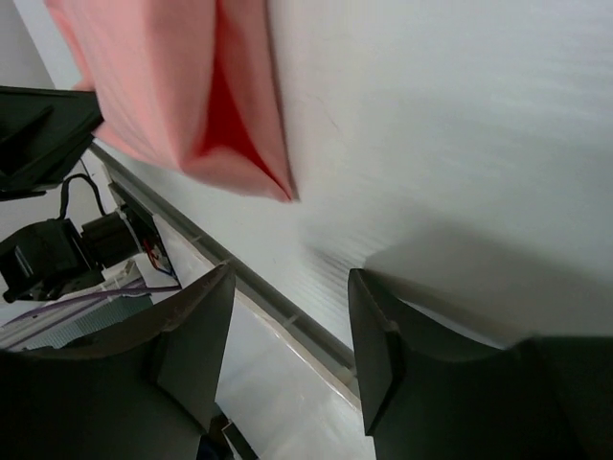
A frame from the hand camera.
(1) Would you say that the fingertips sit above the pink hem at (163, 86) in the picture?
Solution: No
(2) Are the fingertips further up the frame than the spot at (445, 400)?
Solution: Yes
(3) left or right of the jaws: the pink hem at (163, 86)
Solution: Left
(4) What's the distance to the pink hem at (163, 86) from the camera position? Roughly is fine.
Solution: 5 inches
